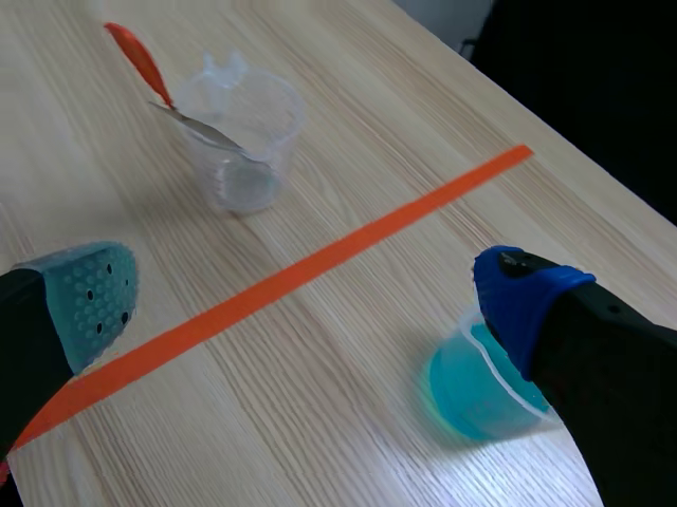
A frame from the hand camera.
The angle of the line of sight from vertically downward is 34°.
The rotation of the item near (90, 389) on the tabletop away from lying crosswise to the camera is 37°.
